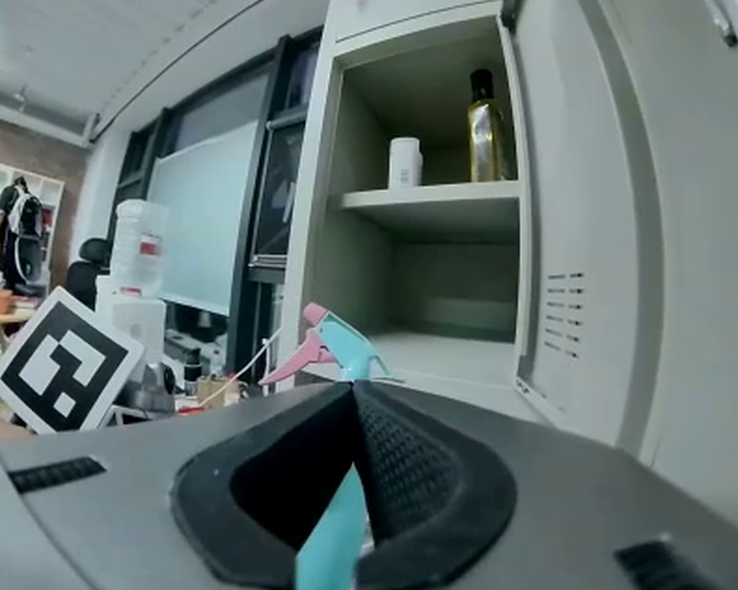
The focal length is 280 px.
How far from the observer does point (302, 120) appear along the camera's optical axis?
1.259 metres

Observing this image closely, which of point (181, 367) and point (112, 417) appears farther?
point (181, 367)

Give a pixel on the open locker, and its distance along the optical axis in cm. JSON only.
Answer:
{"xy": [435, 207], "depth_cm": 36.3}

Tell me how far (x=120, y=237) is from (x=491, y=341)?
1.603 meters

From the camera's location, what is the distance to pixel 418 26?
0.889ft

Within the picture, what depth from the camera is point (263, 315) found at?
4.839 feet

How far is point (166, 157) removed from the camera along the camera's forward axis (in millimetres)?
2029

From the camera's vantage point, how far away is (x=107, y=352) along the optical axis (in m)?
0.103

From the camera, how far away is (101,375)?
98mm

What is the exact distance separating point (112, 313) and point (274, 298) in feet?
2.645

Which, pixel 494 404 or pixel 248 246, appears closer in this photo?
pixel 494 404

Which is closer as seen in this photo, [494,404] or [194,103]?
[494,404]

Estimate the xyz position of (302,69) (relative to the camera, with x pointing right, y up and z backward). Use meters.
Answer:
(-0.410, 1.408, -1.389)

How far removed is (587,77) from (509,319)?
0.558 metres

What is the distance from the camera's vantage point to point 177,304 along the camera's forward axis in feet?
6.403

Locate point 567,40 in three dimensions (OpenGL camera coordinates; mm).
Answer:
(150, 176, -129)

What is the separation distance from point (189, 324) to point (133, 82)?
2565mm

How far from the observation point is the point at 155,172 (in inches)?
82.77
